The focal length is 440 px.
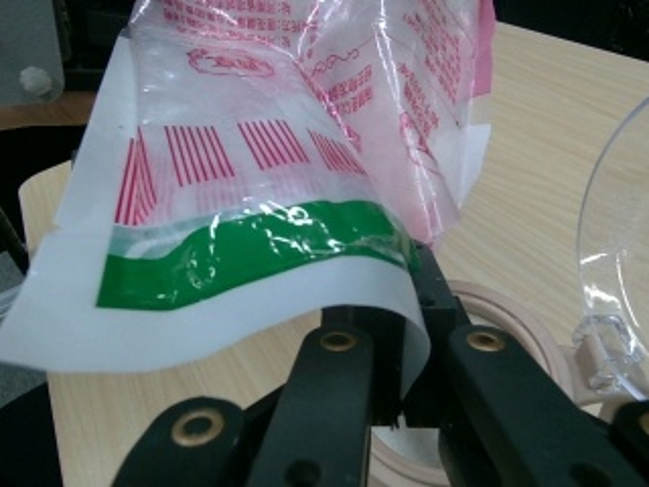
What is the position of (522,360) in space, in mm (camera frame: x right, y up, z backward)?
(31, -18, -67)

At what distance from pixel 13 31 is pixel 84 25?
6.1cm

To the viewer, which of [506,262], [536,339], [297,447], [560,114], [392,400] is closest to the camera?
[297,447]

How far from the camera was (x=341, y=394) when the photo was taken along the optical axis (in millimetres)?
61

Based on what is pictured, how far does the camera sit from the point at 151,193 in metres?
0.092

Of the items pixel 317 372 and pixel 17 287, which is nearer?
pixel 317 372

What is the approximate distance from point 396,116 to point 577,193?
25.7 centimetres

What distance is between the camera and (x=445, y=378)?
0.077 metres

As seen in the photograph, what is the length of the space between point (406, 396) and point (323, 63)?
0.324 ft

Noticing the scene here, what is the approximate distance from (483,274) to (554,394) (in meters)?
0.235

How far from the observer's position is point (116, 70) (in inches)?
4.44

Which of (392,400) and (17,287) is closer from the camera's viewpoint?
(392,400)

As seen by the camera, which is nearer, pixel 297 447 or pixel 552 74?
pixel 297 447

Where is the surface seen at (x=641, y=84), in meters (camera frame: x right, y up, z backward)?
(0.308, 0.155, -0.409)

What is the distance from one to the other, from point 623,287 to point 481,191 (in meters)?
0.219

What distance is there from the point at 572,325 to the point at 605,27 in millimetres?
1461

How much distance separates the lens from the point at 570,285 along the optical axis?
0.868ft

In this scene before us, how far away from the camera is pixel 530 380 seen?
0.062 meters

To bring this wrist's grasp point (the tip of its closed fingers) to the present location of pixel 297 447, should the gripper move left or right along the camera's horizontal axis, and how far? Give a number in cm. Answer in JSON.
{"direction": "left", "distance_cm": 1.8}

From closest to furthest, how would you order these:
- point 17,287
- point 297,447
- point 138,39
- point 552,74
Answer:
point 297,447
point 138,39
point 552,74
point 17,287

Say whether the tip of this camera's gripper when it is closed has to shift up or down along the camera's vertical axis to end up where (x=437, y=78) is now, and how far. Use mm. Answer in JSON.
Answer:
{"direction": "up", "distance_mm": 57}

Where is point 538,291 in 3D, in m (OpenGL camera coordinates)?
(0.133, -0.030, -0.266)

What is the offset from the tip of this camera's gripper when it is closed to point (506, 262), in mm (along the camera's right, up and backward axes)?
(106, -6, -174)

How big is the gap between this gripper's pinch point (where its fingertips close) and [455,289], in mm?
65

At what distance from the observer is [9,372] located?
113.4 cm

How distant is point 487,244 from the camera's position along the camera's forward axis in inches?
11.78

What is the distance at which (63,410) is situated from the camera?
0.269 m
